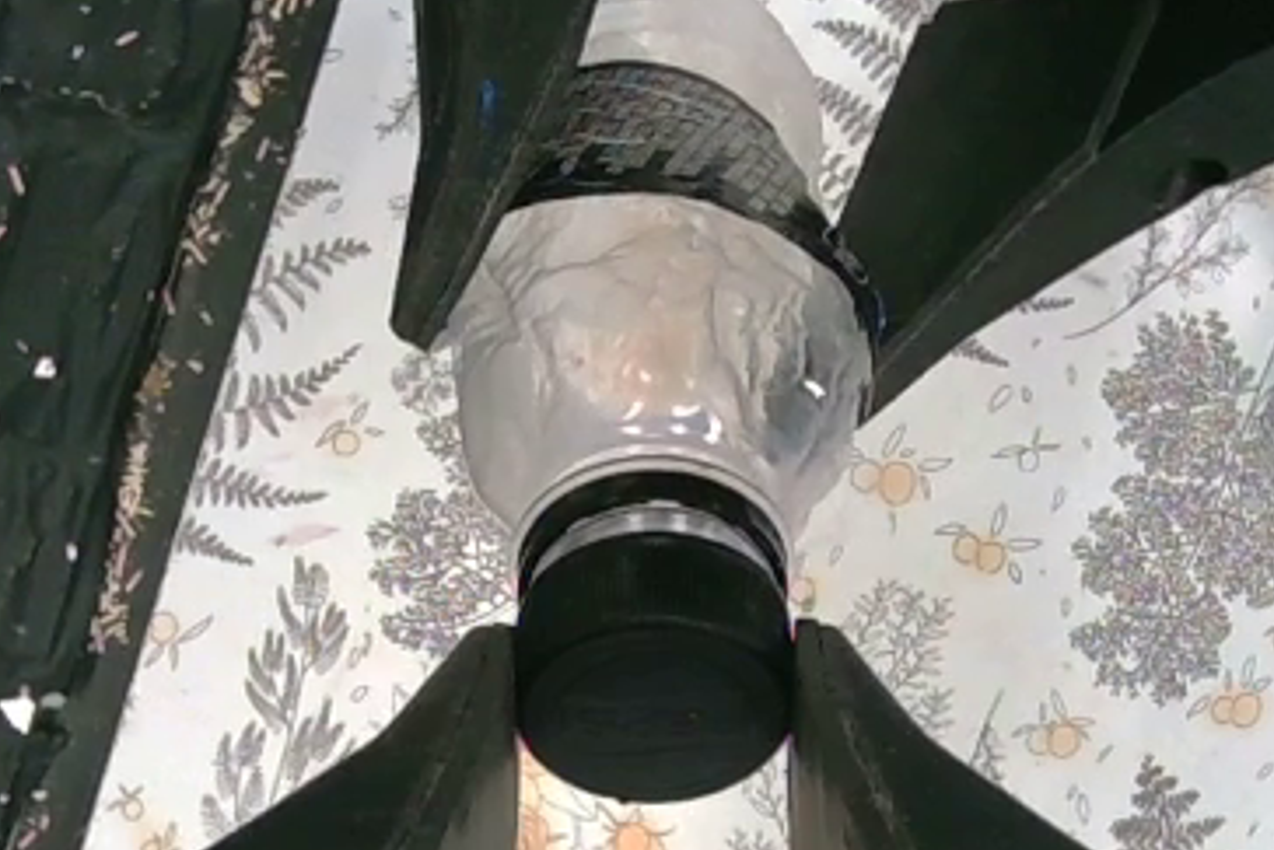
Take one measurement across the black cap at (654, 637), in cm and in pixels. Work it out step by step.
True span ≈ 3.0 cm
Edge pixels: (654, 529), (654, 799)
Apparent span = 799 − 529 = 270 px
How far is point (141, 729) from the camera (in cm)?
38.6
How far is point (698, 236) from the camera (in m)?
0.167
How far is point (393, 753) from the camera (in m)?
0.103
